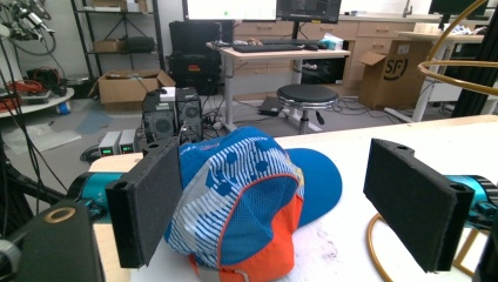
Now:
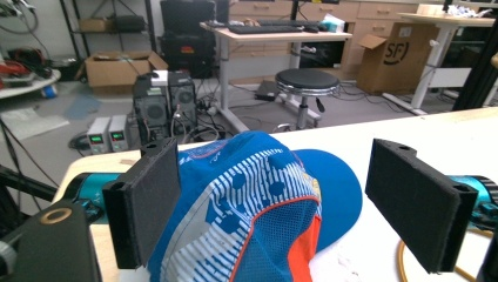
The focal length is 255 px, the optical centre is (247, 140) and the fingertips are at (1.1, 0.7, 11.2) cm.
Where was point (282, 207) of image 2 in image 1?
[266, 181]
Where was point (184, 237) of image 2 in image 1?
[190, 196]
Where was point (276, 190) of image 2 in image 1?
[261, 168]
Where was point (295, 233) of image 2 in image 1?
[277, 202]
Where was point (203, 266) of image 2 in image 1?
[203, 218]
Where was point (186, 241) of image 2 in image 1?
[191, 199]
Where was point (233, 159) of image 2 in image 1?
[227, 142]
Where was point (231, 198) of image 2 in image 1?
[225, 171]
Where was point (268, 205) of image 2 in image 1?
[255, 179]
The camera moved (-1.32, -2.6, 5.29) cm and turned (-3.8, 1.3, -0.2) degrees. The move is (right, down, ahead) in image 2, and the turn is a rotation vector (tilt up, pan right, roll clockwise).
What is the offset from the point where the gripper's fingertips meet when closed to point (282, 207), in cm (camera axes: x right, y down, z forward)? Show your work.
Same point in image 1: (266, 181)
Lens distortion: small
Corrected for the turn = (266, 181) rotated by (3.8, -1.3, 0.2) degrees = (260, 164)
Parallax in y = 164 - 207 = -43 px
Pixels from centre = 164 - 140 = 24 px
Depth = (focal length * move down - pixels from centre * move ahead) / parallax = (255 * (-2.6) - 24 * 5.29) / (-43) = (-663 - 126.96) / (-43) = -789.96 / (-43) = 18.4 cm
Right of the camera = (x - centre x) * depth / focal length = (282 - 247) * 18.4 / 255 = 2.5 cm
Down from the camera = (y - centre y) * depth / focal length = (207 - 140) * 18.4 / 255 = 4.8 cm
Offset = (right, down, depth) - fingertips = (2.5, 4.8, 18.4) - (1.1, 0.7, 11.2) = (1.4, 4.1, 7.2) cm
Would the fingertips close on that exact spot? no
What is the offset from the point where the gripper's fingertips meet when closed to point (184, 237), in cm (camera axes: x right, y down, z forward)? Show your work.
Same point in image 1: (190, 196)
Lens distortion: small
Corrected for the turn = (190, 196) rotated by (3.8, -1.3, 0.2) degrees = (184, 179)
Parallax in y = 179 - 237 = -58 px
Pixels from centre = 179 - 140 = 39 px
Depth = (focal length * move down - pixels from centre * move ahead) / parallax = (255 * (-2.6) - 39 * 5.29) / (-58) = (-663 - 206.31) / (-58) = -869.31 / (-58) = 15.0 cm
Right of the camera = (x - centre x) * depth / focal length = (184 - 247) * 15.0 / 255 = -3.7 cm
Down from the camera = (y - centre y) * depth / focal length = (237 - 140) * 15.0 / 255 = 5.7 cm
Offset = (right, down, depth) - fingertips = (-3.7, 5.7, 15.0) - (1.1, 0.7, 11.2) = (-4.8, 5.0, 3.8) cm
Would the fingertips close on that exact spot? no
